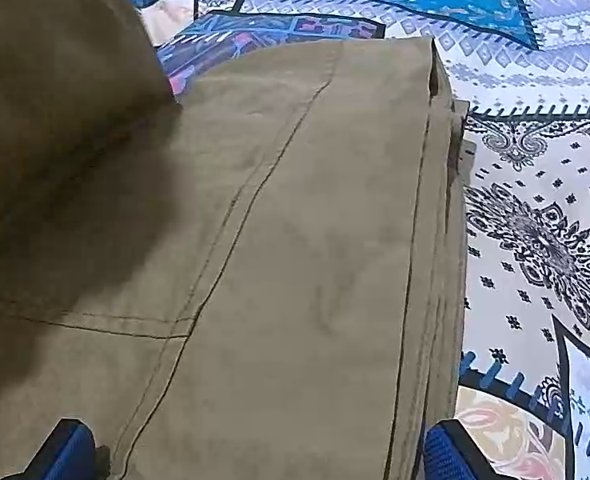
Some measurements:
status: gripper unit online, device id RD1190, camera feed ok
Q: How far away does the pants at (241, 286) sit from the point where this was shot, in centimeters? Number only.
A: 14.4
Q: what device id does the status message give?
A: the device id is RD1190.
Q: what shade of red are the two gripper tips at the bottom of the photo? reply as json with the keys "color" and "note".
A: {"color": "blue", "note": "the gripper tips are blue, not red"}
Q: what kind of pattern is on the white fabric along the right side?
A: it has black ornate floral medallions with small dark motifs scattered around them.
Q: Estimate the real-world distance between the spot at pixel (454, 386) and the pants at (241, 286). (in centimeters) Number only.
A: 6.8
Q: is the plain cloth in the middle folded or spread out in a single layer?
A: it looks folded, with several layers stacked up along its right edge.
